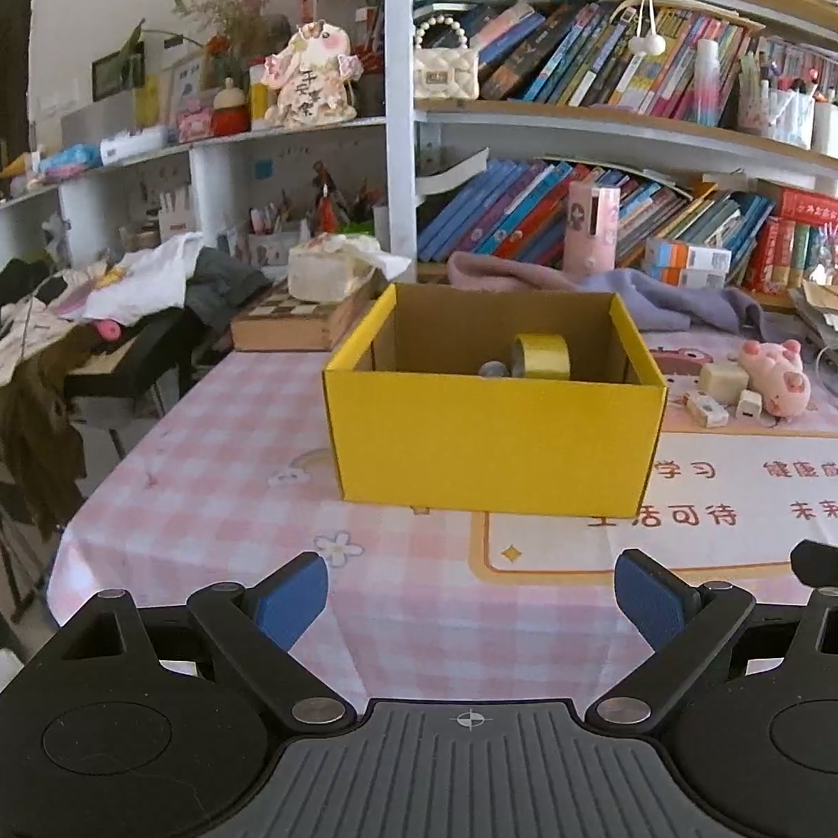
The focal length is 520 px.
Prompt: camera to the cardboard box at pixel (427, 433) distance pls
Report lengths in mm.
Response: 365 mm.

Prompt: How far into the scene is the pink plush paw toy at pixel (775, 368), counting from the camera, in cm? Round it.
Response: 52 cm.

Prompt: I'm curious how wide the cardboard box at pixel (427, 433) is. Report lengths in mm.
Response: 235 mm.

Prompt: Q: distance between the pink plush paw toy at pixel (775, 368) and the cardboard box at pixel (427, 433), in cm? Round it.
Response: 41 cm.

